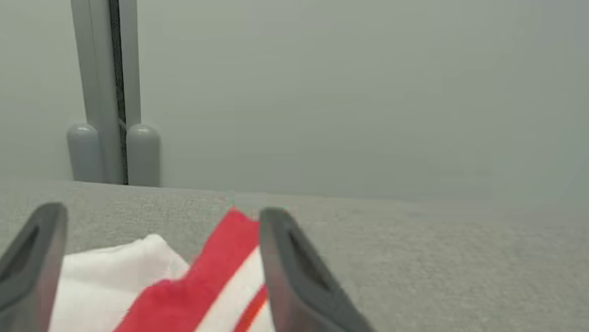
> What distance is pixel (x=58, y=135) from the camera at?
The depth is 21.2 in.
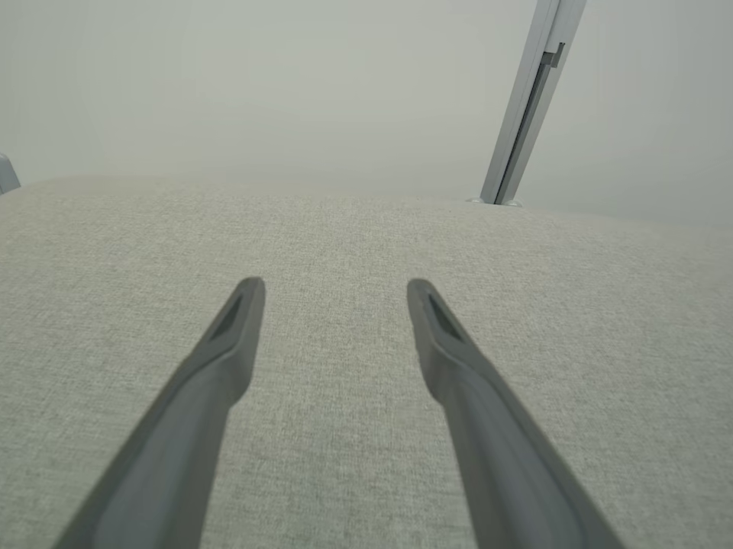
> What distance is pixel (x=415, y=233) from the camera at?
The depth is 12.7 in.
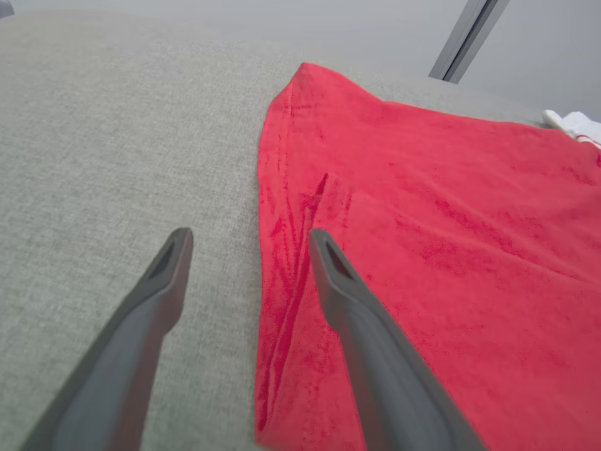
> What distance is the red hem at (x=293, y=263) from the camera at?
The depth is 5.4 in.
